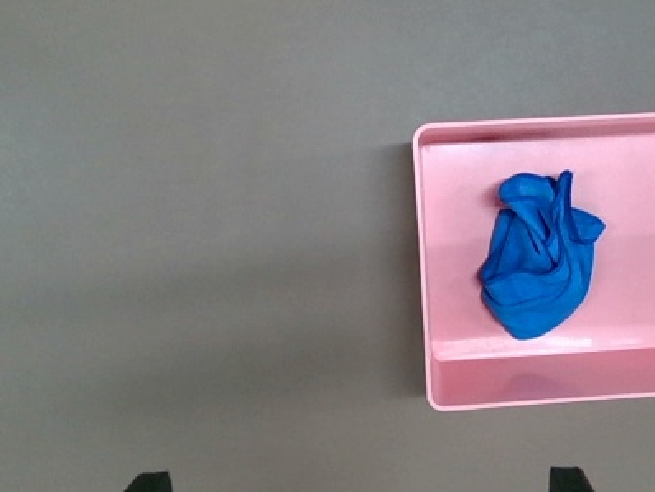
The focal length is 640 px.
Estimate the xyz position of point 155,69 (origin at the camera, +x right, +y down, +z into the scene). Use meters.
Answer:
(-0.158, -0.164, 0.616)

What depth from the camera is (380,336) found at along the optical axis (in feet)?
2.07

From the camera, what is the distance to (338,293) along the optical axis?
2.066 feet

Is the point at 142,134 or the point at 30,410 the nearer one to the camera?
the point at 142,134

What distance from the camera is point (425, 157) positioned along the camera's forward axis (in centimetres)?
60.1

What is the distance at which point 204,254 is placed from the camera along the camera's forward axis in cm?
63.7

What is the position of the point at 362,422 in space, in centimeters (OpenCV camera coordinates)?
(3.7, 17.9, 64.7)

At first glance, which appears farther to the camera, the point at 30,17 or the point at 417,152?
the point at 30,17

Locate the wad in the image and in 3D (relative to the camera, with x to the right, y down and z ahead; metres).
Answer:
(538,264), at (0.193, 0.017, 0.562)

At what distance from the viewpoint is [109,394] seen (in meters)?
0.67

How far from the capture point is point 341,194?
24.21 inches

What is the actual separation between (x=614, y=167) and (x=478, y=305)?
18.8 centimetres

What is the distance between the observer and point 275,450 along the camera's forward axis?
2.167 feet

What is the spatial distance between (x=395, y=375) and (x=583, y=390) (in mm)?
185

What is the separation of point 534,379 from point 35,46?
0.56 metres

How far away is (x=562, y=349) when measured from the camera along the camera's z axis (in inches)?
24.21

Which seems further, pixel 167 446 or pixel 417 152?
pixel 167 446

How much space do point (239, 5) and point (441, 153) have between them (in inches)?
9.10
